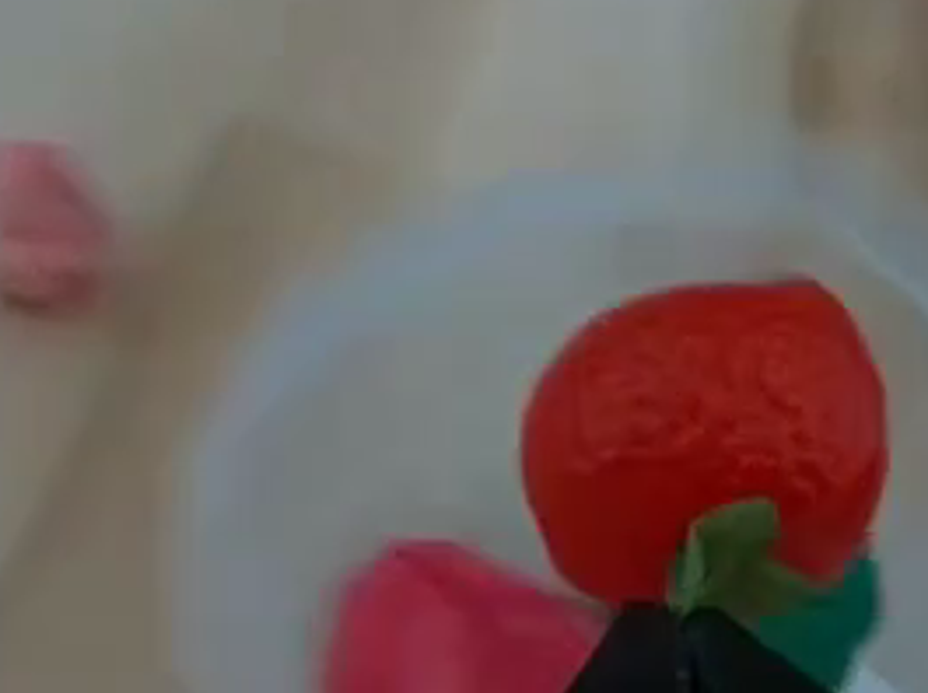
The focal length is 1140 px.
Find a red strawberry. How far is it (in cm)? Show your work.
Location: (709, 435)
Opposite edges: (519, 458), (885, 419)
Apparent size = √((885 - 519)² + (458 - 419)²) = 368 px
Real size ≈ 4.1 cm
Depth = focal length × real size / apparent size = 1140 × 4.1 / 368 = 12.7 cm
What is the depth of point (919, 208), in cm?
34.4
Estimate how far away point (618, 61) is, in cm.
33.4
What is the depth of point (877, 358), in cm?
30.2
